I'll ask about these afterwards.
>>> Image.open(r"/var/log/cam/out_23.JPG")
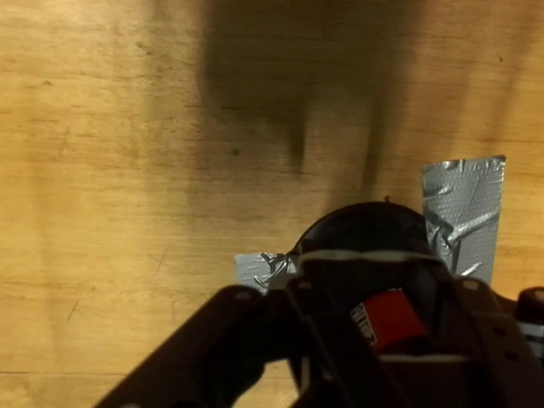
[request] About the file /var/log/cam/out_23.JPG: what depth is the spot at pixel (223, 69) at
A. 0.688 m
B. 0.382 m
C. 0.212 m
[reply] C
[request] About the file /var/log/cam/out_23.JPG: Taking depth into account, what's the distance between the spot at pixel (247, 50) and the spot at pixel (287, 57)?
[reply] 0.020 m
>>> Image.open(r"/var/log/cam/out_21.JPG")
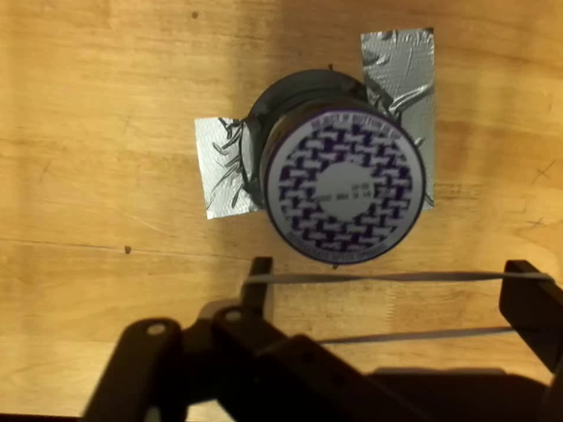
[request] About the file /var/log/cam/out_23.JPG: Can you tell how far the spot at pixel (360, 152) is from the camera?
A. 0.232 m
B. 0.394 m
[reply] A
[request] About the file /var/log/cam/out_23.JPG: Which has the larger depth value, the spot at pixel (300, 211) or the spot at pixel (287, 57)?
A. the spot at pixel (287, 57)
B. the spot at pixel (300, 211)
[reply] B
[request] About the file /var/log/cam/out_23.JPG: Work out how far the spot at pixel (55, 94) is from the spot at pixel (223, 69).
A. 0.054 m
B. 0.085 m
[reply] B
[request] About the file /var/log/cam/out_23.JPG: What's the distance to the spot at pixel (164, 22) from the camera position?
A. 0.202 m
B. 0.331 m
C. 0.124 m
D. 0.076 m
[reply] A
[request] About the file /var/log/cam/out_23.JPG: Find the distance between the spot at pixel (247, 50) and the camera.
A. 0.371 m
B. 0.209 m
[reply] B
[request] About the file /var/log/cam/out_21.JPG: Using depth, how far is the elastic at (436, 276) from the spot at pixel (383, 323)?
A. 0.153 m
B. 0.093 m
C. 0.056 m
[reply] C
